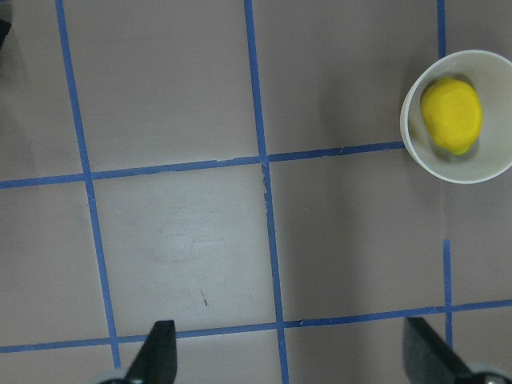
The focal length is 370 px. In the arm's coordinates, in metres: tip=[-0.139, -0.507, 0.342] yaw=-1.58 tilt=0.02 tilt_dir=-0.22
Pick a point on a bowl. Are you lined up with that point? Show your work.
Bowl: at (486, 70)
Where the gripper would land: (268, 211)
Error right in the picture ≈ 0.258 m
Error up in the picture ≈ 0.171 m
Picture right, in the arm's axes = (cos(yaw), sin(yaw)) = (cos(-1.58), sin(-1.58)) = (-0.009, -1.000)
Picture up, in the arm's axes = (-sin(yaw), cos(yaw)) = (1.000, -0.009)
Move = error right · picture right + error up · picture up = 0.258 · (-0.009, -1.000) + 0.171 · (1.000, -0.009) = (0.169, -0.260) m
Goal = tip + move = (-0.139, -0.507) + (0.169, -0.260) = (0.030, -0.767) m
Length of the move = √(0.169² + (-0.260)²) = 0.310 m
Lined up (within 0.02 m)? 0.310 ≥ 0.02, so no
